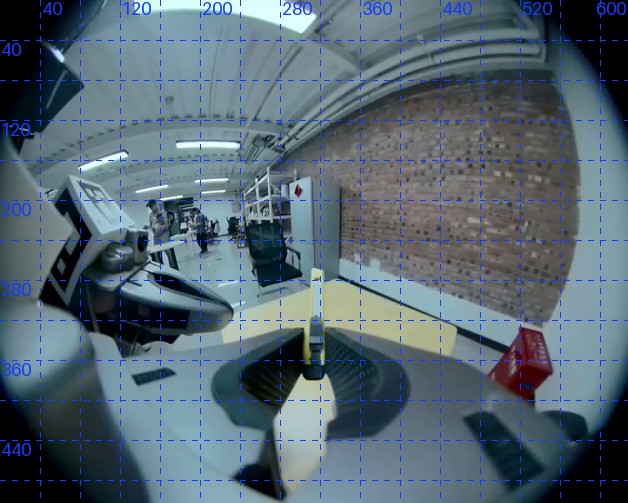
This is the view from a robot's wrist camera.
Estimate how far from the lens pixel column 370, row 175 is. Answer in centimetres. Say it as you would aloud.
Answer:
one hundred sixty-one centimetres
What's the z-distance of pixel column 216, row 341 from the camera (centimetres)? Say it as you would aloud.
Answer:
one hundred twelve centimetres
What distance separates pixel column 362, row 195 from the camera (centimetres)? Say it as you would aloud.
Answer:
one hundred seventy-seven centimetres
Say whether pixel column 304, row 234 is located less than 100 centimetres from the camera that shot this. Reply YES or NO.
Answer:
NO
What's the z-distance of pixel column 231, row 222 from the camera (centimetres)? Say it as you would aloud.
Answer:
four hundred eighty centimetres
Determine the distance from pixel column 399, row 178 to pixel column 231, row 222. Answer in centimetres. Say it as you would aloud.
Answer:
five hundred twenty-five centimetres
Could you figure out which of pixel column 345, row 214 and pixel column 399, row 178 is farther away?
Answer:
pixel column 345, row 214
